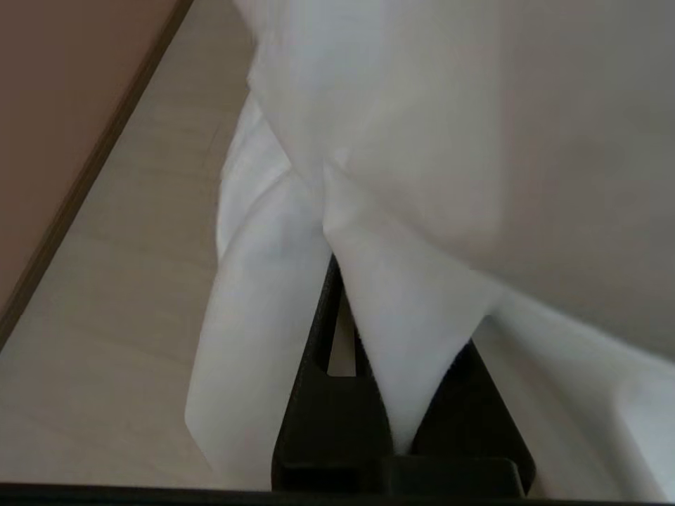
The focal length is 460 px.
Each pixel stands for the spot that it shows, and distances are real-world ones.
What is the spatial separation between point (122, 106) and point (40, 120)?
0.23 m

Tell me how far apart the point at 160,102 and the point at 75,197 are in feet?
1.04

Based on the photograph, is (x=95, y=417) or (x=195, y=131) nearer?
(x=95, y=417)

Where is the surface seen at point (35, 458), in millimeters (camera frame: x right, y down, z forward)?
(-581, 395, 864)

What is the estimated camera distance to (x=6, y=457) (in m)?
0.88

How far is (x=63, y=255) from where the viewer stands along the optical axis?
103.9 cm

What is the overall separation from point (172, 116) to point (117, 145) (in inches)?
6.08

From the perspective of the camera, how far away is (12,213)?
942 millimetres

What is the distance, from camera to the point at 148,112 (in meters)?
1.16

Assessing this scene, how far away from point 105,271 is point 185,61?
0.59 m

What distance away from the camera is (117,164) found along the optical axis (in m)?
1.11

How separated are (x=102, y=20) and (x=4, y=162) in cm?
39.9

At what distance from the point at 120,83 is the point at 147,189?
0.972 ft

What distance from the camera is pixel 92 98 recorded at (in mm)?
1064

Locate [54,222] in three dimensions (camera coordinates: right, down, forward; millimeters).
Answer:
(-646, -70, 1036)

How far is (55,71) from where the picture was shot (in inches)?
38.07

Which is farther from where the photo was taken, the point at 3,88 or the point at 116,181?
the point at 116,181

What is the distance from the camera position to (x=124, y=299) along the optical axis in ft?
3.17

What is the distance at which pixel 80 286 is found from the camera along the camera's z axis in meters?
1.00

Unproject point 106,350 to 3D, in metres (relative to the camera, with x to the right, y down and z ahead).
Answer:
(-0.472, 0.199, 0.926)
